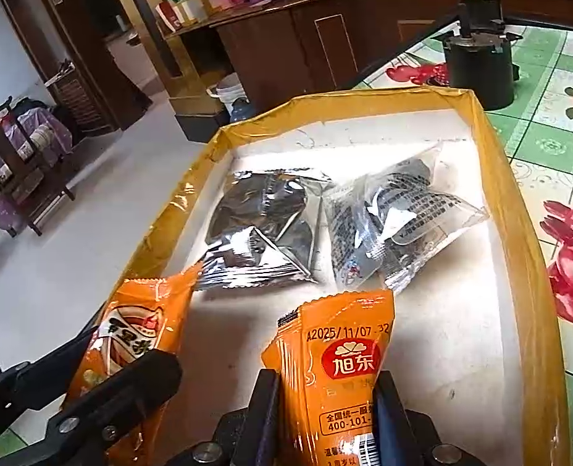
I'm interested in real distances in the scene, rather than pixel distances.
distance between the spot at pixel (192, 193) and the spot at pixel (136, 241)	1701 mm
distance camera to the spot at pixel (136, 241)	1803 mm
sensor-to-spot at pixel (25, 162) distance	2349 mm
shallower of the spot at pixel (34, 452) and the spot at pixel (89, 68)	the spot at pixel (34, 452)
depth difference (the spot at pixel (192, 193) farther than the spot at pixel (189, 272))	86 mm
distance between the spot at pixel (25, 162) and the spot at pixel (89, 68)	1165 mm
